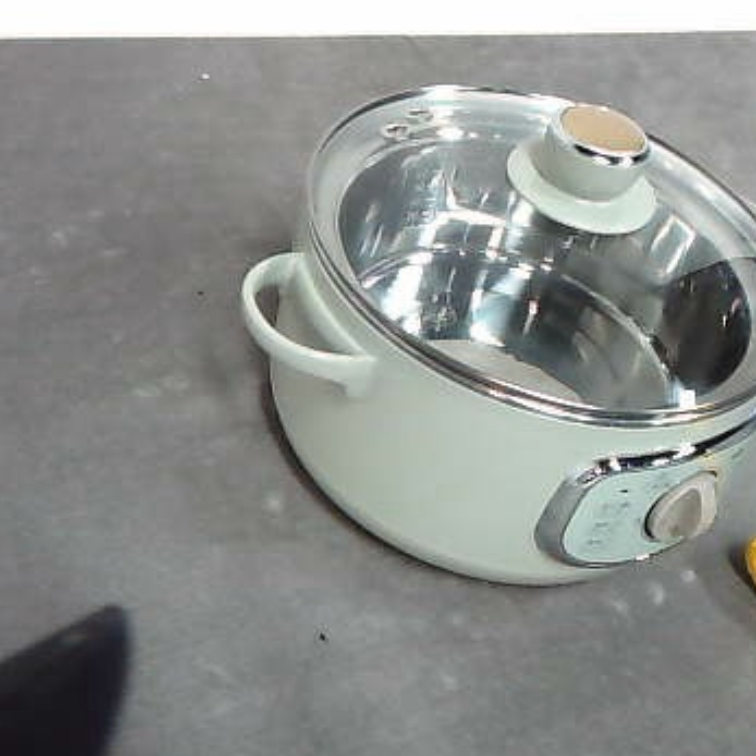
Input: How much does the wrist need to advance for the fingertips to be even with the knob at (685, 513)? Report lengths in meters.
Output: 0.275 m
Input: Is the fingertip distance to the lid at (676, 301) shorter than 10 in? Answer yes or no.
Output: No
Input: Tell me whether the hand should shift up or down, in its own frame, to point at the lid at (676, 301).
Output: Down
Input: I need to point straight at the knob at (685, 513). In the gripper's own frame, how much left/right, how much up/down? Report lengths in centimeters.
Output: Right 10.1 cm, down 11.1 cm
